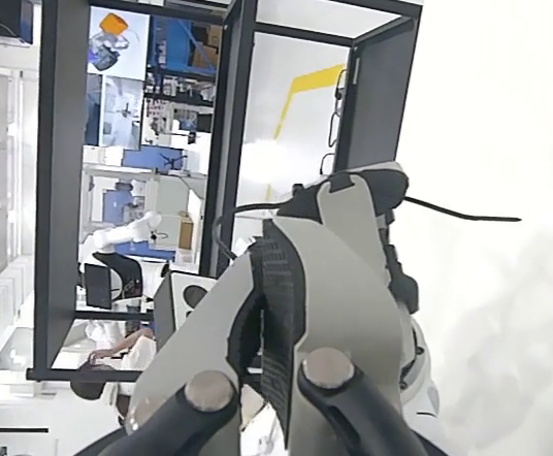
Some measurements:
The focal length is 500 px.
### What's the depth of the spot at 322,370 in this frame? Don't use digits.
eighty-three millimetres

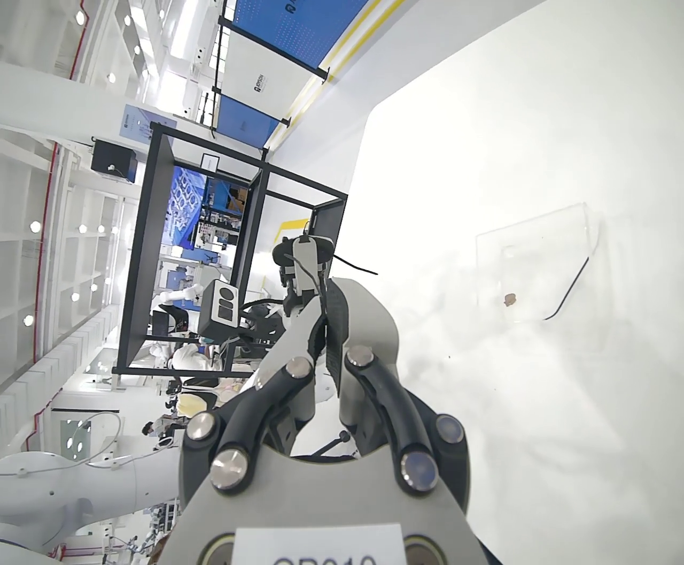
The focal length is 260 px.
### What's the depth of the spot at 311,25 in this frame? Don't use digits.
two thousand two hundred eleven millimetres

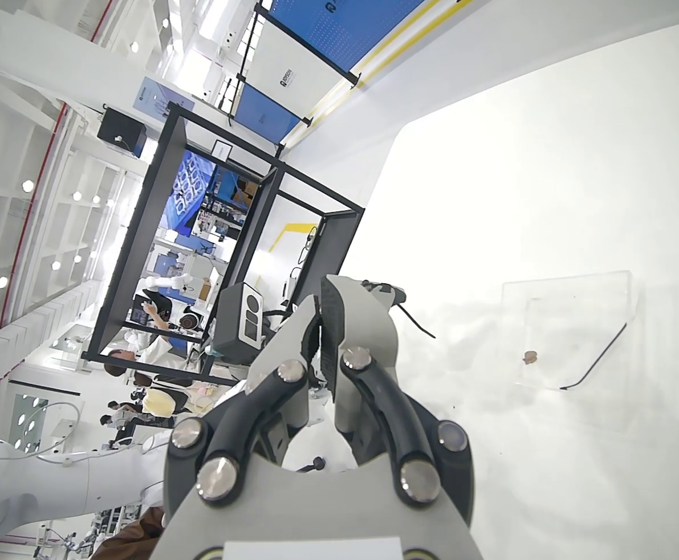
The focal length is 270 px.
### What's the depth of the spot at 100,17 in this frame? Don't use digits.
two thousand seven hundred thirteen millimetres

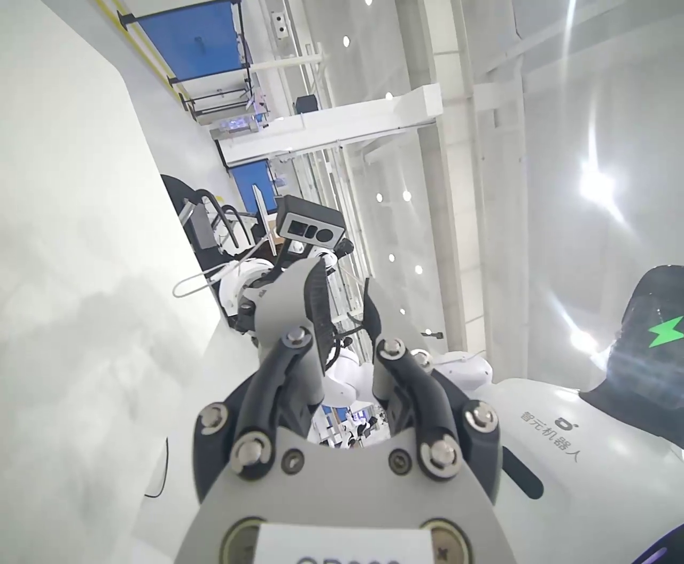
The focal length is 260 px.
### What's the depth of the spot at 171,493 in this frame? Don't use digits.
one thousand fifty-four millimetres

